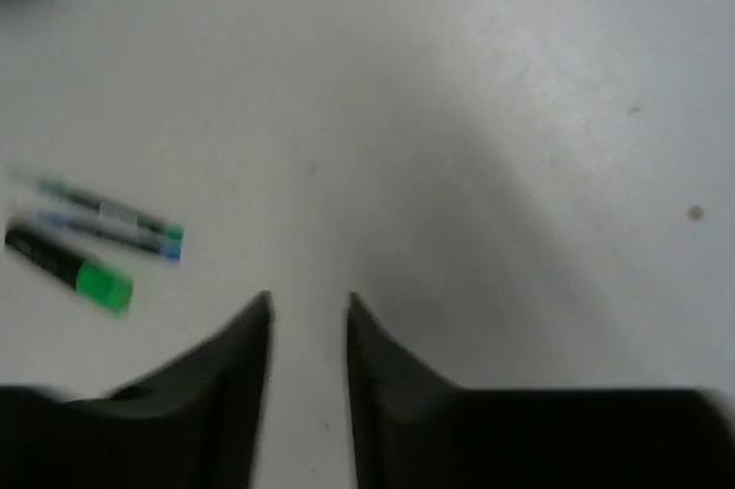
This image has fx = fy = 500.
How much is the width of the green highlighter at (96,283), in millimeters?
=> 23
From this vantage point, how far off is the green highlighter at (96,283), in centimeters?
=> 33.4
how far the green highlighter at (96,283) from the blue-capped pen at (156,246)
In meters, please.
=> 0.049
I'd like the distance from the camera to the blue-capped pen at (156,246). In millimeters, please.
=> 329
